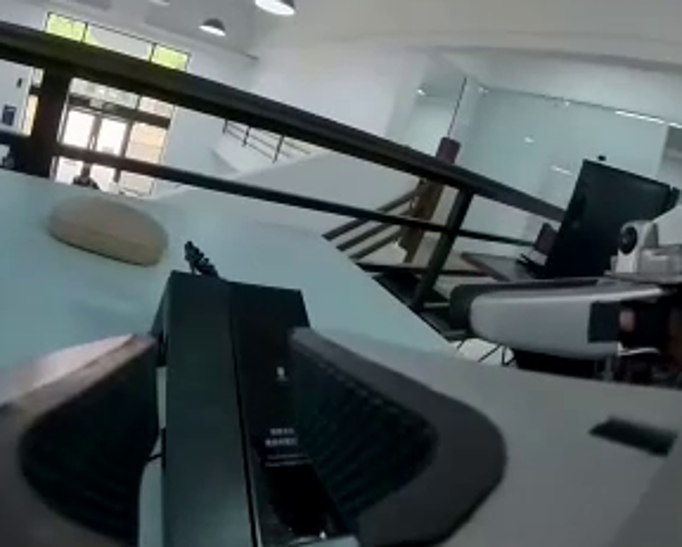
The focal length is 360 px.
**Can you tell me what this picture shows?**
A gripper's two dark fingers are on either side of a black box-like object at a pale table with a rounded beige item on it, in a bright indoor space with a dark railing, a black monitor and a white robot-like device in the background.

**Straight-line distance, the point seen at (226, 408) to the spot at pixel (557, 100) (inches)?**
208.1 in

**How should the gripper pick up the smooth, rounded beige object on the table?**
Open the fingers wide enough to straddle its narrower side, then close gently so the rounded surface doesn't slip out.

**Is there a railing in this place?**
Yes, a dark railing runs across the scene behind the table.

